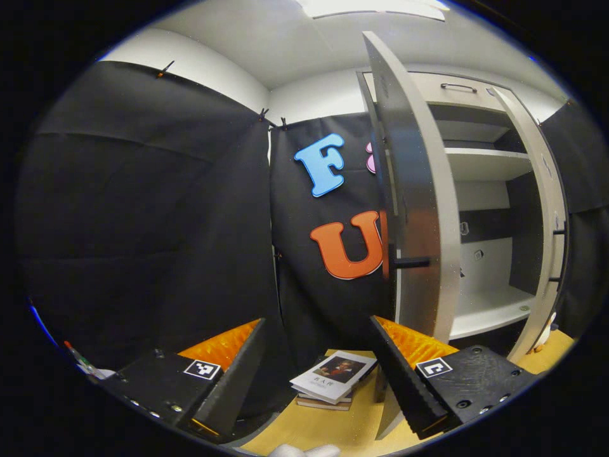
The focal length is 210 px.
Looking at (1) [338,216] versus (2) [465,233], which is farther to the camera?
(1) [338,216]

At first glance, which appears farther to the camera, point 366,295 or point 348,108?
point 348,108

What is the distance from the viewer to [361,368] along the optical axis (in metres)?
0.494

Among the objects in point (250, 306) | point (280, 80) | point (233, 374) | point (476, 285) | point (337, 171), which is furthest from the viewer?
point (280, 80)

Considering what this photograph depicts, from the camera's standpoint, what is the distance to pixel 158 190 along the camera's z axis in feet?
1.646

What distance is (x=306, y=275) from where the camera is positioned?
953 mm

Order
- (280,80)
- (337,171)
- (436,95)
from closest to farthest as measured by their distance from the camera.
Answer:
(436,95) → (337,171) → (280,80)

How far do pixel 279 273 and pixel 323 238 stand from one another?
309 millimetres

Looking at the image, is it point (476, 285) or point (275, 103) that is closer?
point (476, 285)

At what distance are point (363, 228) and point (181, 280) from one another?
76.5 cm

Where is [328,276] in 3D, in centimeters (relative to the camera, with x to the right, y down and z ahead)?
(11.0, 25.5, 91.7)

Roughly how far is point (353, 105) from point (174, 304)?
1.711 meters

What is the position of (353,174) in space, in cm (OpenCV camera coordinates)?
(22.6, -28.8, 90.3)

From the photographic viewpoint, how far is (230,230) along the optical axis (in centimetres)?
77.0

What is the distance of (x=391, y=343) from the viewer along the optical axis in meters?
0.095

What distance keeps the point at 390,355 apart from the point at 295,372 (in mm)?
1298

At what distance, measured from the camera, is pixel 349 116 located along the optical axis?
915mm

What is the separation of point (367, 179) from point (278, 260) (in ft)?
2.046

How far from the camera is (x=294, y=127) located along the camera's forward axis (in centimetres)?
100.7

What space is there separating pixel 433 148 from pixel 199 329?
844mm

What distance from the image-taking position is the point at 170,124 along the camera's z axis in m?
0.478

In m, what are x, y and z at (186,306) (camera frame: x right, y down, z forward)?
(-0.418, 0.303, 0.572)

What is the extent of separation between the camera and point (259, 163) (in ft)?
3.030
